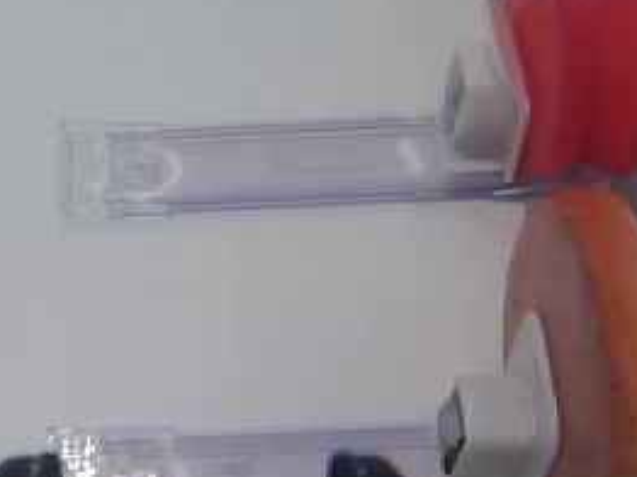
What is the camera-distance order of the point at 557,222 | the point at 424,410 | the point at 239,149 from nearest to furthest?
the point at 557,222 < the point at 424,410 < the point at 239,149

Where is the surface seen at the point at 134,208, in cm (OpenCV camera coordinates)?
(-6.2, -1.0, 39.8)

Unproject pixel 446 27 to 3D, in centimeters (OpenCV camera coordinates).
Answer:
(4.6, -7.7, 44.6)

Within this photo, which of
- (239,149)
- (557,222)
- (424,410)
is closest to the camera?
(557,222)

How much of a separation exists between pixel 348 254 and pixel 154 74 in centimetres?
10.6

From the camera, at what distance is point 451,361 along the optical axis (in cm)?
36.4

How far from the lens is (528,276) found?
31.3 centimetres

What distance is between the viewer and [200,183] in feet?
1.321

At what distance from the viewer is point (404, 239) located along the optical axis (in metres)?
0.389

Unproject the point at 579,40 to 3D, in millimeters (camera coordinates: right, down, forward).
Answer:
(74, -57, 352)

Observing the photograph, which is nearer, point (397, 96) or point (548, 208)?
point (548, 208)

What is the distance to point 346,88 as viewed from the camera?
16.83 inches

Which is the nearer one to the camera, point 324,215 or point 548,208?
point 548,208

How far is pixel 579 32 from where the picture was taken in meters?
0.351

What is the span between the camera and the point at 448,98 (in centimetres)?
39.0

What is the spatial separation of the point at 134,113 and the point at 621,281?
0.697 feet

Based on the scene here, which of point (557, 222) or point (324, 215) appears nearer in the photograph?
point (557, 222)

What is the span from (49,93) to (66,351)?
10.9 cm

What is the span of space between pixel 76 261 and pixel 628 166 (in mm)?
175

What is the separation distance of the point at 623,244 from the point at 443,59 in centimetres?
18.0

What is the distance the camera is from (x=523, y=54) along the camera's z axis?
368mm

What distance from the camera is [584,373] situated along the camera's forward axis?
271 mm

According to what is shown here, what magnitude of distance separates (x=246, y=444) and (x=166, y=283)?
6.3cm
